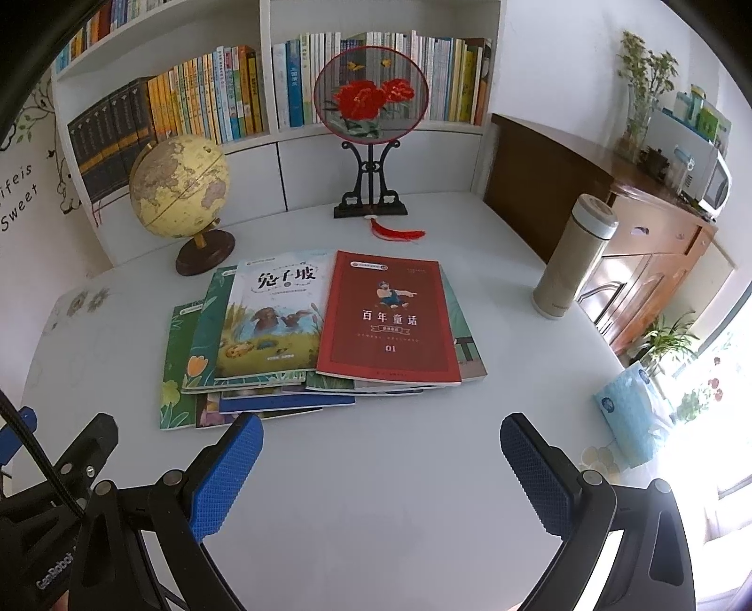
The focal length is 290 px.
The estimated width of the red book is 165mm.
The red book lies at roughly 372mm from the camera.
The round fan sits 384mm from the camera.
